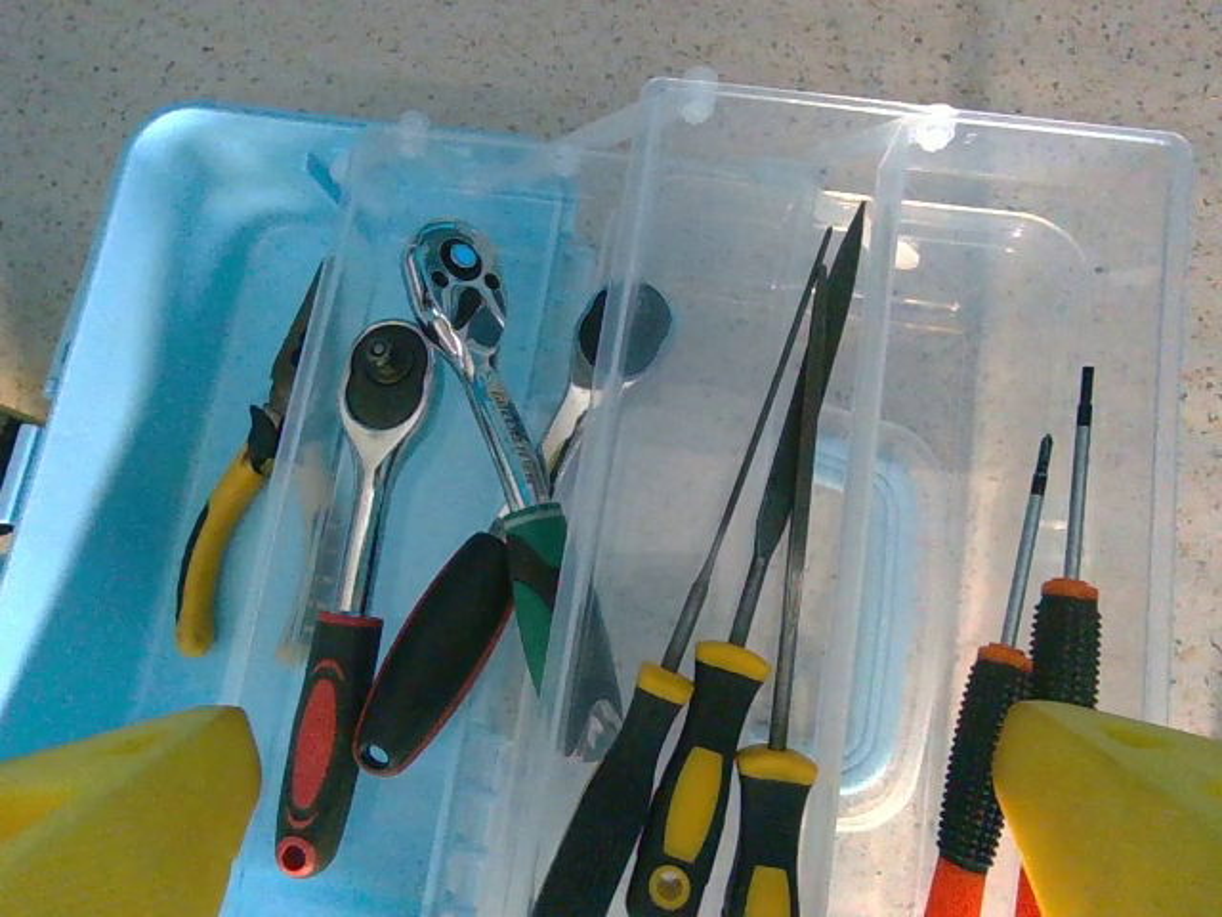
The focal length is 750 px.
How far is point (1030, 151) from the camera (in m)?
0.305
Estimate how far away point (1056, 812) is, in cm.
8.2
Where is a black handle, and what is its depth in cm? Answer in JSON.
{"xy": [319, 768], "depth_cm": 19.0}
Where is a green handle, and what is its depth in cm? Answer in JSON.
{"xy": [537, 530], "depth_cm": 19.1}
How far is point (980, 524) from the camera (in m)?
0.280
